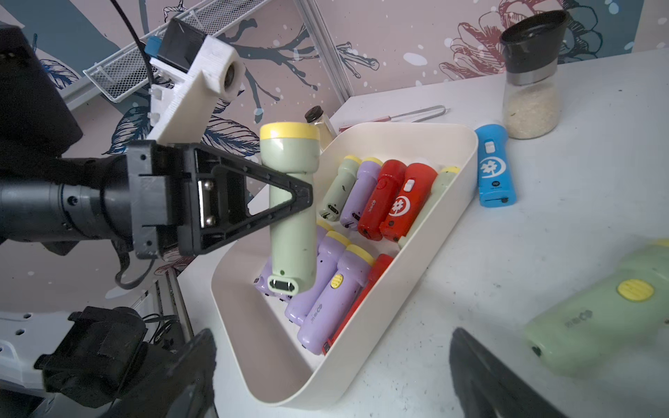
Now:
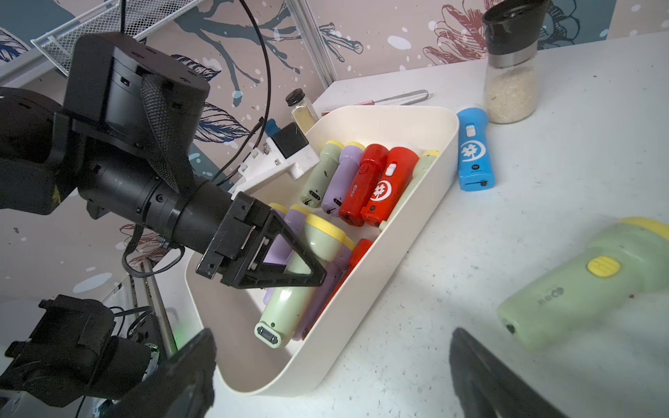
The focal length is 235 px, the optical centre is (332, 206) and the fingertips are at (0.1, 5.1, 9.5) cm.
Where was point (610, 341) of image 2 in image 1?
[646, 368]
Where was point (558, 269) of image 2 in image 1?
[586, 291]
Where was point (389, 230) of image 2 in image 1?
[409, 246]
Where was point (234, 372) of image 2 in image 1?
[258, 383]
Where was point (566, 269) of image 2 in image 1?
[595, 290]
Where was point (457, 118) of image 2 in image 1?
[475, 135]
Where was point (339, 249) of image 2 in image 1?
[359, 264]
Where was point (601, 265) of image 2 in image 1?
[632, 289]
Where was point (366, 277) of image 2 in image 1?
[386, 293]
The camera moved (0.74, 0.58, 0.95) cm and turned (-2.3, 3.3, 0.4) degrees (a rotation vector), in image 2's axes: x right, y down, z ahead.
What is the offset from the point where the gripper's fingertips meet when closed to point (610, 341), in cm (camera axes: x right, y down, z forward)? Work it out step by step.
Same point in image 1: (646, 368)
Lens distortion: small
With the camera's turn undone = (646, 368) rotated by (2.3, -3.3, -0.4) degrees = (605, 342)
Shift in x = 605 - 610 = -5 px, too small to triangulate
Estimated depth: about 17.1 cm
Right of the camera: about 20.3 cm
Down from the camera: about 9.2 cm
Offset = (right, down, depth) - fingertips = (20.3, 9.2, 17.1) - (0.1, 5.1, 9.5) = (20.2, 4.1, 7.6) cm
Between the fingers? no
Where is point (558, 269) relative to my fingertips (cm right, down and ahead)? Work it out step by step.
Same point in image 1: (586, 291)
Lens distortion: small
With the camera's turn undone = (586, 291) rotated by (2.3, -3.3, -0.4) degrees = (556, 274)
Shift in y = 274 - 269 = 5 px, too small to triangulate
Estimated depth: about 18.1 cm
Right of the camera: about 17.4 cm
Down from the camera: about 4.6 cm
Offset = (right, down, depth) - fingertips = (17.4, 4.6, 18.1) - (0.1, 5.1, 9.5) = (17.3, -0.5, 8.6) cm
Between the fingers? no
